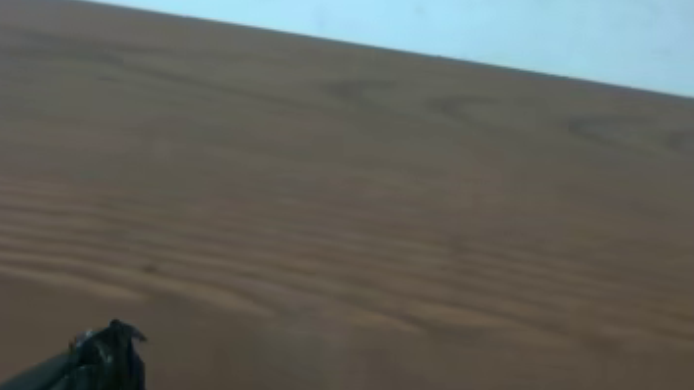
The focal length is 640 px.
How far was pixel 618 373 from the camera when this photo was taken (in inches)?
12.32

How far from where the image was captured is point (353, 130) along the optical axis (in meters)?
0.478

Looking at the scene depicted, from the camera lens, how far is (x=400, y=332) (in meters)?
0.326

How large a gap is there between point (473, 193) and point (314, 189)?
0.347 ft

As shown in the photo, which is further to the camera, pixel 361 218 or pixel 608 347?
pixel 361 218

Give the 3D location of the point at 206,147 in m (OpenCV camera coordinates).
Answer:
(-0.091, -0.032, 0.442)

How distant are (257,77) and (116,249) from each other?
0.217 m

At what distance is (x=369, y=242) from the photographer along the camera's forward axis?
14.94 inches

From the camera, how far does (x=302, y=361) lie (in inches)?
12.14

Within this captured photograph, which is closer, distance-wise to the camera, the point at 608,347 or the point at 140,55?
the point at 608,347

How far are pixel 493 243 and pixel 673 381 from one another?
0.126 meters

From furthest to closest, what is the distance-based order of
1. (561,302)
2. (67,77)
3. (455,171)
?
(67,77), (455,171), (561,302)

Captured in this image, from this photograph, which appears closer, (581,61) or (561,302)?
(561,302)

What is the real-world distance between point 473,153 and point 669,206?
0.482ft

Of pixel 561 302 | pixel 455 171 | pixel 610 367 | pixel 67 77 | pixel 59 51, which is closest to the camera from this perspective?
pixel 610 367

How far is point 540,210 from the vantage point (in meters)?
0.417

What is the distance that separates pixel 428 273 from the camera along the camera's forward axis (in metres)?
0.361

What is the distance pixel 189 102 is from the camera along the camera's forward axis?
1.599 ft

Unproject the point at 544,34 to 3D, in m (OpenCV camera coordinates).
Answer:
(0.190, -0.155, 0.587)

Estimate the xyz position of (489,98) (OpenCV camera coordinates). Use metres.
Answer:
(0.124, -0.083, 0.540)

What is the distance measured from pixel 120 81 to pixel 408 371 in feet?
1.074

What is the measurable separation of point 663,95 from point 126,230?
499 millimetres

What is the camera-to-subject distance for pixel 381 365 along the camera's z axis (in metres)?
0.309
